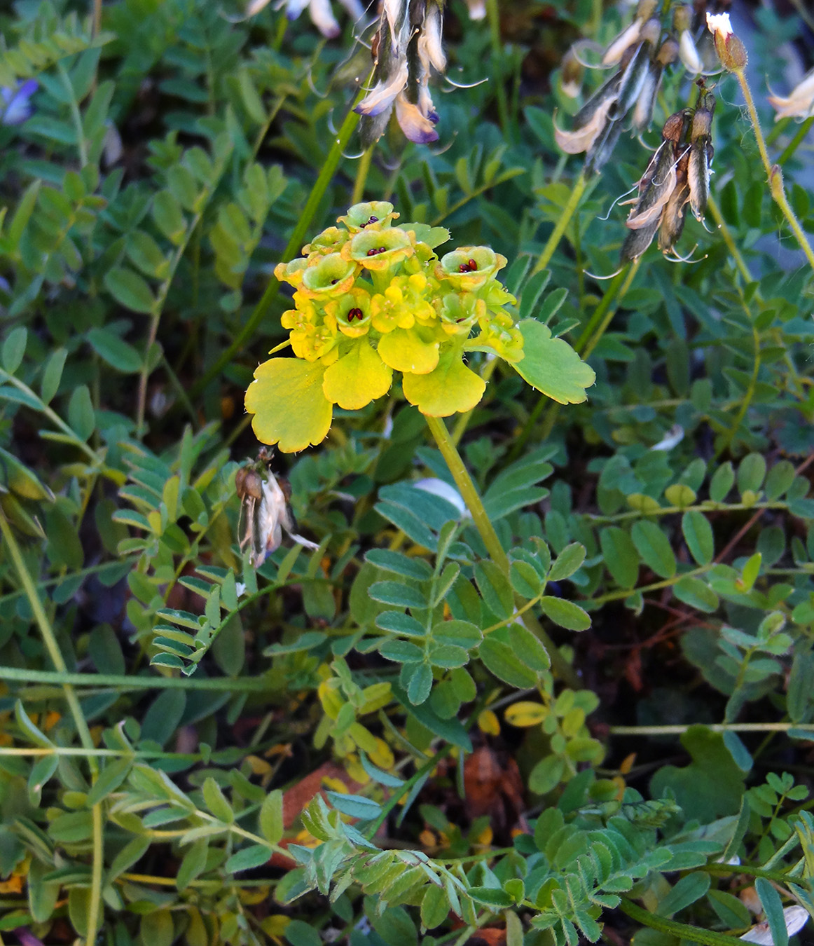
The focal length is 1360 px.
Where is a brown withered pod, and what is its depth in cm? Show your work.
Location: (672, 181)
Edge pixels: (635, 258), (710, 92)
Span in the image = sqrt((710 - 635)^2 + (258 - 92)^2) = 182 px
Physical span ≈ 2.0 cm
Distance from the camera = focal length * physical span / span in the image = 1360 * 2.0 / 182 = 14.9 cm
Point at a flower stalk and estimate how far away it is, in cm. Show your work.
Location: (494, 540)
Edge pixels: (429, 417), (575, 688)
Span in the image = sqrt((575 - 429)^2 + (688 - 417)^2) = 308 px
Physical span ≈ 3.5 cm
Distance from the camera = focal length * physical span / span in the image = 1360 * 3.5 / 308 = 15.5 cm
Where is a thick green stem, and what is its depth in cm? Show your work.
Location: (288, 250)
Edge pixels: (195, 397), (362, 94)
Span in the image = sqrt((362 - 195)^2 + (397 - 94)^2) = 346 px
Physical span ≈ 4.6 cm
Distance from the camera = focal length * physical span / span in the image = 1360 * 4.6 / 346 = 18.1 cm
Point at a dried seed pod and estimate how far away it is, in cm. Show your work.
Location: (700, 155)
Edge pixels: (695, 218), (705, 92)
Span in the image = sqrt((705 - 695)^2 + (218 - 92)^2) = 126 px
Physical span ≈ 1.4 cm
Distance from the camera = focal length * physical span / span in the image = 1360 * 1.4 / 126 = 15.1 cm
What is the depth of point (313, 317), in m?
0.133
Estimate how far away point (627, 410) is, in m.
0.196
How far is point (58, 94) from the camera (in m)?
0.209
